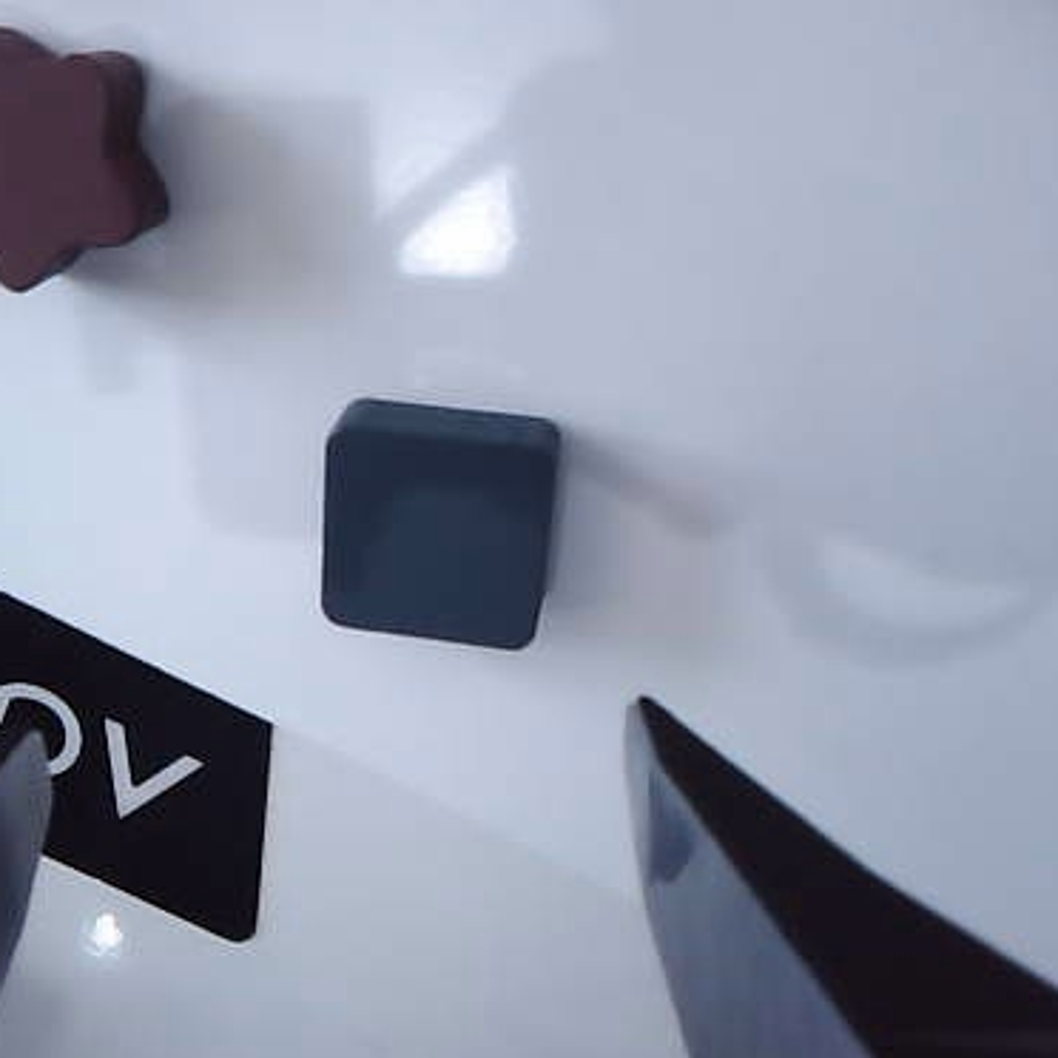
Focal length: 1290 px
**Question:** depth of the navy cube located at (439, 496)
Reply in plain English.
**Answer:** Roughly 17.2 cm.

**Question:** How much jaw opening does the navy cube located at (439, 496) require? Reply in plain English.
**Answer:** My estimate is 3.0 cm.

